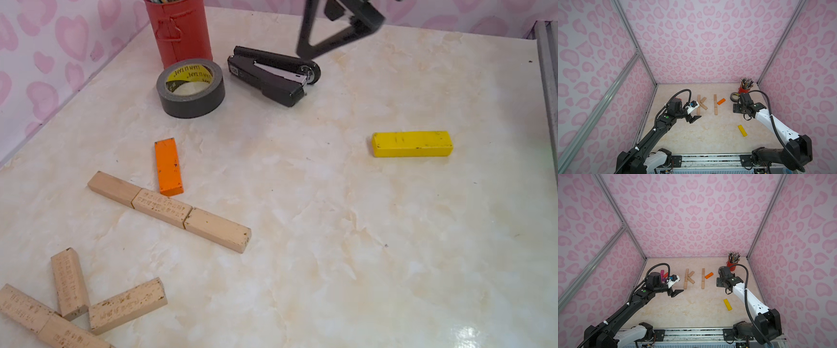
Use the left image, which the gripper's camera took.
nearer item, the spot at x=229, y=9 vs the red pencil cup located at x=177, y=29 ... the red pencil cup located at x=177, y=29
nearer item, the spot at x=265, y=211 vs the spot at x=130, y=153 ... the spot at x=265, y=211
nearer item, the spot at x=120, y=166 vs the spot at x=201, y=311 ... the spot at x=201, y=311
